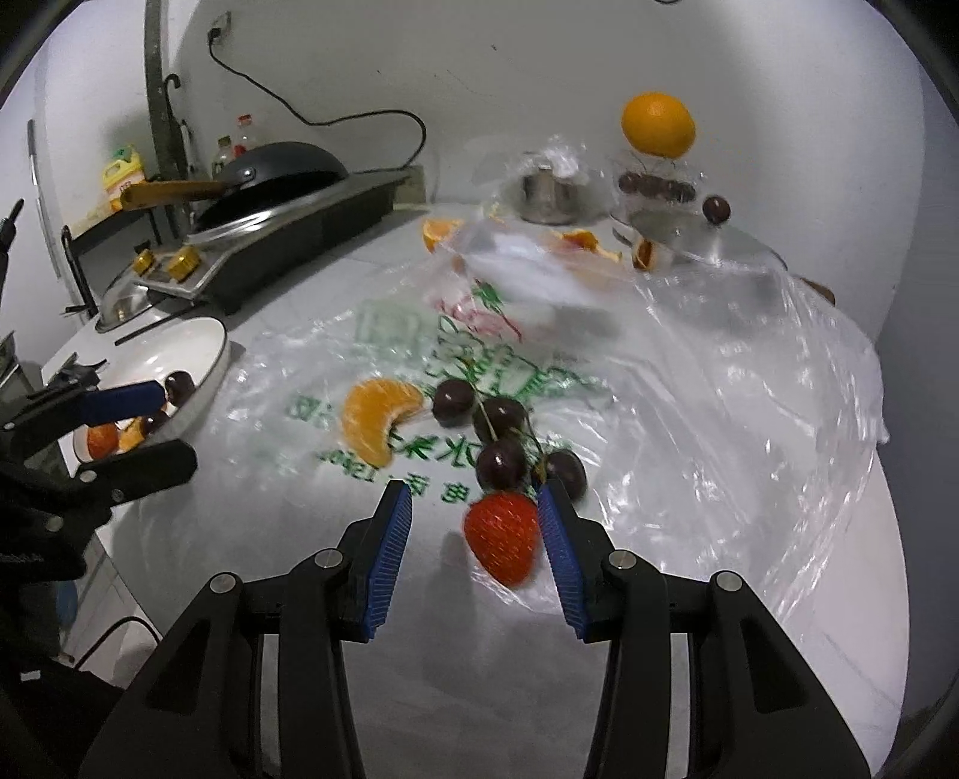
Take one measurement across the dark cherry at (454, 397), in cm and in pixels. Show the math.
True size ≈ 2.8 cm
Opposite edges: (447, 427), (459, 379)
Size in the image = √((459 - 447)² + (427 - 379)²) = 49 px
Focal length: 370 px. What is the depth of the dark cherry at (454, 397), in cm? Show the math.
Depth = focal length × true size / size in the image = 370 × 2.8 / 49 = 21.1 cm
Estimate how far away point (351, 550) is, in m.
0.081
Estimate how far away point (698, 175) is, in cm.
32.6
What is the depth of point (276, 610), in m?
0.060
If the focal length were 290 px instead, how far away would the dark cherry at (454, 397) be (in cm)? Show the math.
Depth = focal length × true size / size in the image = 290 × 2.8 / 49 = 16.6 cm
